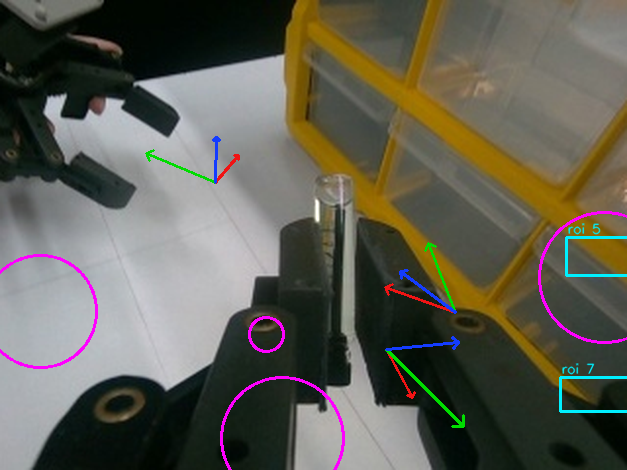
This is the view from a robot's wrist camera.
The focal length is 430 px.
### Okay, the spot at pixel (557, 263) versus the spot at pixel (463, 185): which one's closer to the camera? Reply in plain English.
The spot at pixel (557, 263) is closer to the camera.

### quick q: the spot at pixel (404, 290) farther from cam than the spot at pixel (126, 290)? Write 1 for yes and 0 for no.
0

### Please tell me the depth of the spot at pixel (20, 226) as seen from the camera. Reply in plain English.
Depth: 32.3 cm.

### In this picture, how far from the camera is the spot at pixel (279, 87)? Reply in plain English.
Estimated at 50.2 cm.

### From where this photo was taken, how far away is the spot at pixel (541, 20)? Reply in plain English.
Depth: 20.4 cm.

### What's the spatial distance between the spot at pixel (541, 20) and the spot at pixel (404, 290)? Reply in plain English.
They're about 19.4 cm apart.

